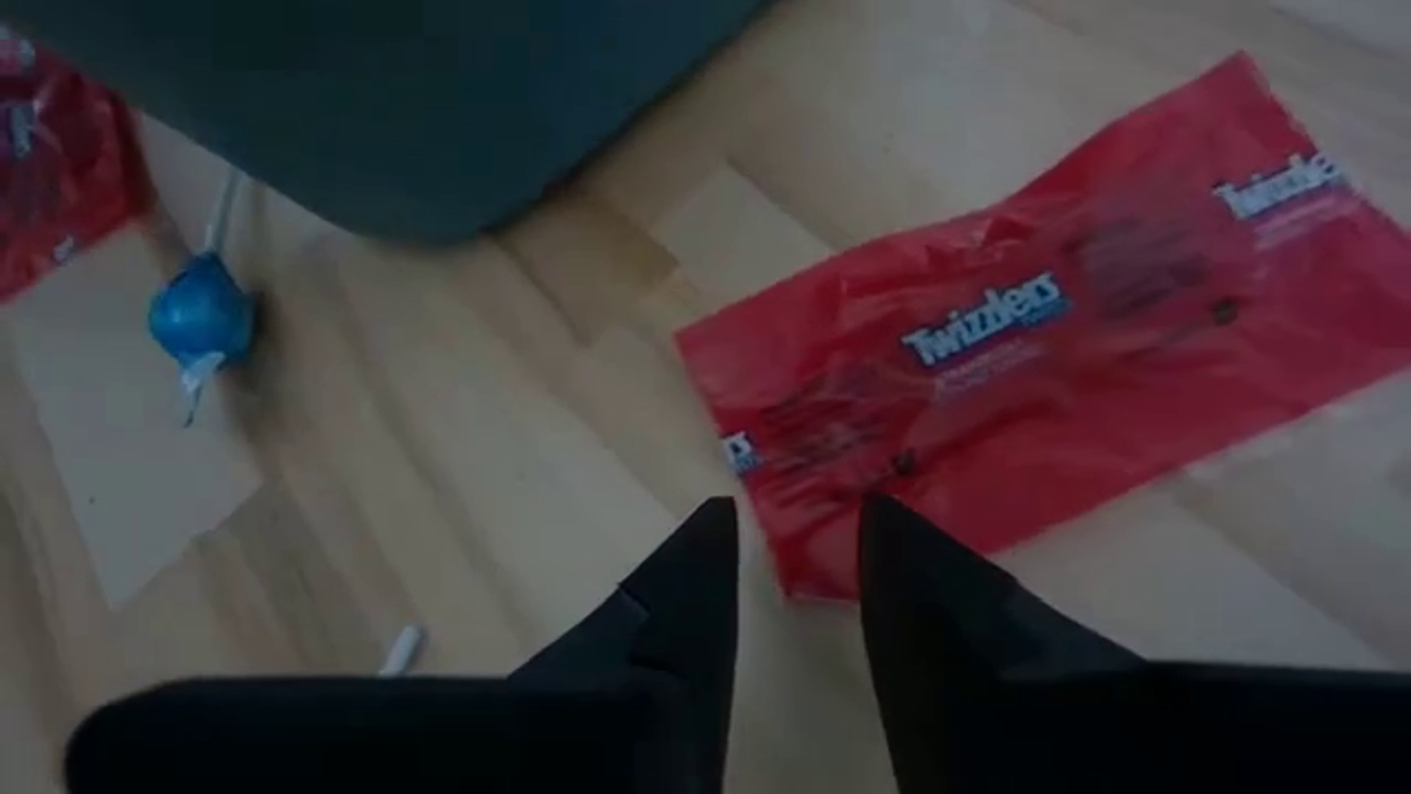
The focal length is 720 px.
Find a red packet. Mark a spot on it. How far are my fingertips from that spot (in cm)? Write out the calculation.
Where the fingertips would meet: pixel (779, 521), depth ≈ 10.9 cm
Red packet: pixel (1050, 342), depth ≈ 11.6 cm
Ahead = object depth - fingertip depth = 11.6 - 10.9 = 0.7 cm
Right of the fingertips ≈ 4.5 cm
Down from the fingertips ≈ -2.8 cm
Total distance = sqrt(ahead^2 + right^2 + down^2) = sqrt(0.7^2 + 4.5^2 + (-2.8)^2) = 5.3 cm
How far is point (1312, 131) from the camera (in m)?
0.12
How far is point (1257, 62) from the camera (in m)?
0.13
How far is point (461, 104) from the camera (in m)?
0.12
